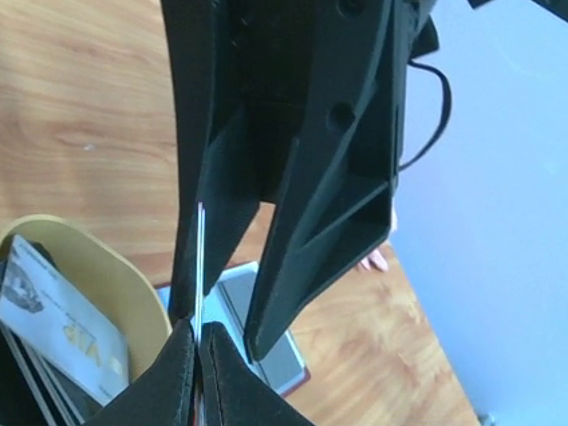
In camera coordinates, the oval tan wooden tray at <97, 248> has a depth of 0.272 m.
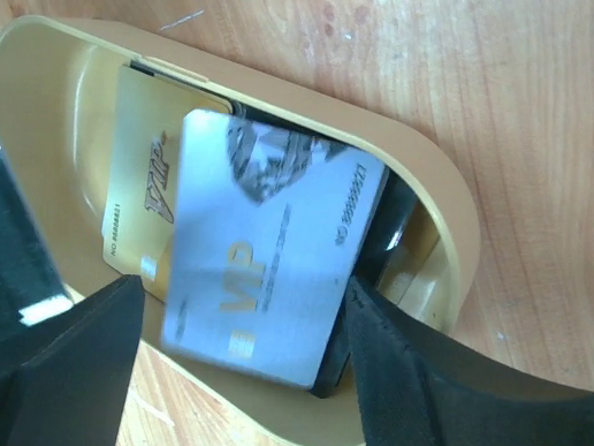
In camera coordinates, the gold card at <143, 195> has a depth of 0.188 m.
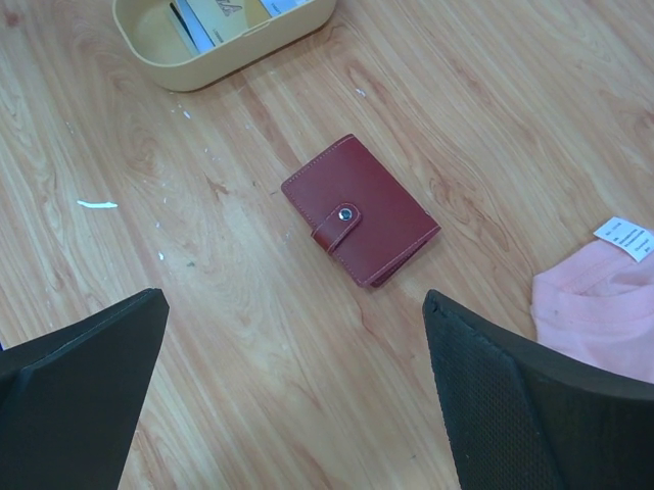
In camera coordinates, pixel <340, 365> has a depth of 0.329 m.
